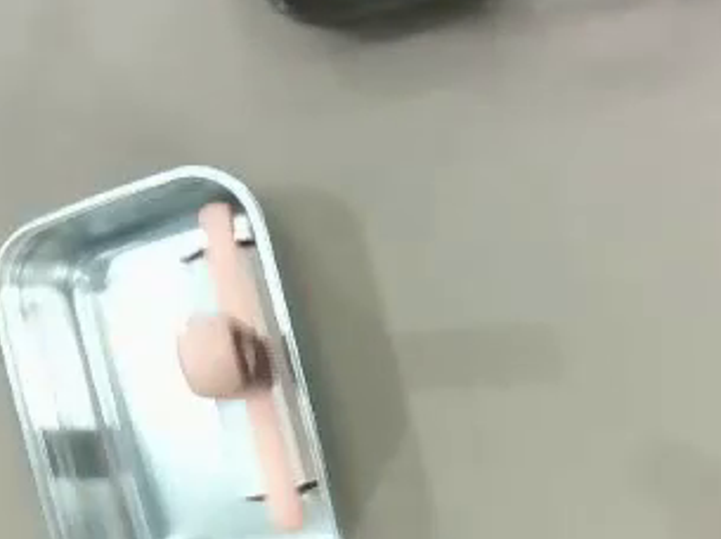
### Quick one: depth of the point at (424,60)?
0.371m

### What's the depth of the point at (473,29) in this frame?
0.367m

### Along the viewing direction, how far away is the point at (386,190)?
0.374m

